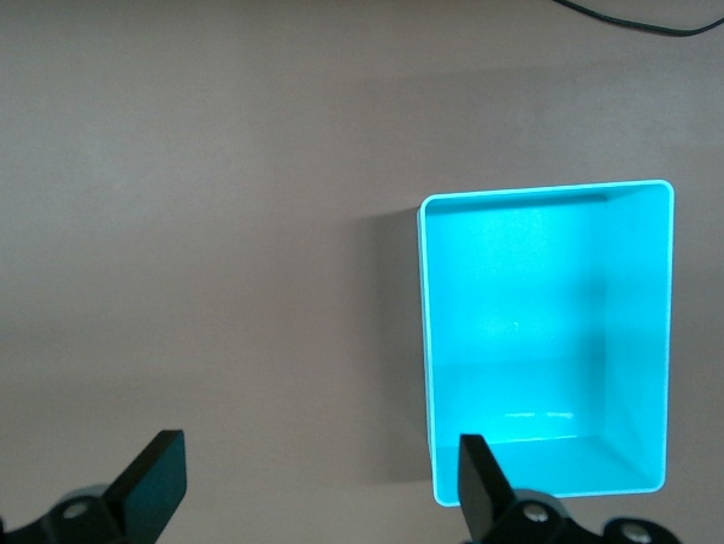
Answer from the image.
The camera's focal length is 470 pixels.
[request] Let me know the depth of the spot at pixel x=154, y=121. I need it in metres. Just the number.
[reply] 0.502
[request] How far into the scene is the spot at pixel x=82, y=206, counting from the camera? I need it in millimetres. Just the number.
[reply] 511
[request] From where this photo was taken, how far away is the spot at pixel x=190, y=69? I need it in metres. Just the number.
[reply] 0.496
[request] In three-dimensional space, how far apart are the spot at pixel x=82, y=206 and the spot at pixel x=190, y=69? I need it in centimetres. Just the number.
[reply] 19.3
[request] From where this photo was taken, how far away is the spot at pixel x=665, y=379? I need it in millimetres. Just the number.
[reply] 454
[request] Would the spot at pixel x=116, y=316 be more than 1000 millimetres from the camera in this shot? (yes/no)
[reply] No
